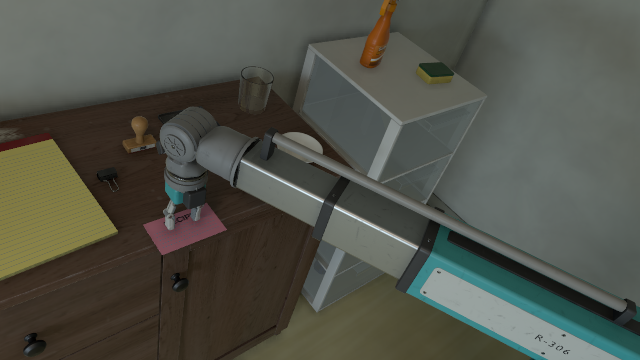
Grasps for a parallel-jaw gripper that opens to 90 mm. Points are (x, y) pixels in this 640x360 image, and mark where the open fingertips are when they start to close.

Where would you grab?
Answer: [[89, 184], [125, 170]]

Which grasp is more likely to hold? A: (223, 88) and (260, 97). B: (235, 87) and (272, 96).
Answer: B

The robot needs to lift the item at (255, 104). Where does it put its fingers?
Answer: [[236, 88], [270, 96]]

